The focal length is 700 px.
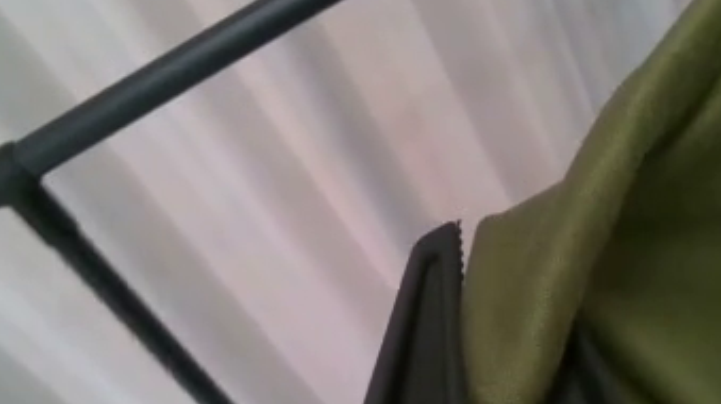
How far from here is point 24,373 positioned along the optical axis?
1.29m

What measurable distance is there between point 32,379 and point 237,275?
0.43 metres

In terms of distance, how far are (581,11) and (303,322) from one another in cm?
77.0

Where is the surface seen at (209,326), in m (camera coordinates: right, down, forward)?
(-0.283, 0.238, 1.311)

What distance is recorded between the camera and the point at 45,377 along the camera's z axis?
1308 mm

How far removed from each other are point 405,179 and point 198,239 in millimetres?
388

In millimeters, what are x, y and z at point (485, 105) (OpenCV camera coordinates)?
(225, -169, 1234)

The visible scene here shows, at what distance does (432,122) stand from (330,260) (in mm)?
323

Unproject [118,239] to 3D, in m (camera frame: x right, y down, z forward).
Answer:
(-0.408, 0.066, 1.199)

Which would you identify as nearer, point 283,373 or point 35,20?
point 35,20

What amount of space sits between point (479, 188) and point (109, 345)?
29.67 inches

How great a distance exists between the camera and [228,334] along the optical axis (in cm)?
133.0

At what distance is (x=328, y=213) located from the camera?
1.28 m

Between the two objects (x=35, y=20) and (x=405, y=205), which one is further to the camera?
(x=405, y=205)

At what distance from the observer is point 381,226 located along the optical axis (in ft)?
4.26

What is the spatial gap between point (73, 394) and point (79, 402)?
23mm

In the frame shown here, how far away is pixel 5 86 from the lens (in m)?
1.08

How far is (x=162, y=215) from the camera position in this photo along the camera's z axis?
4.036ft

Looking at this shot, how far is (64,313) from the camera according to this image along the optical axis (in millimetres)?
1258

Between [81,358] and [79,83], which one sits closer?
[79,83]

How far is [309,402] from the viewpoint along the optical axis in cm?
144.1
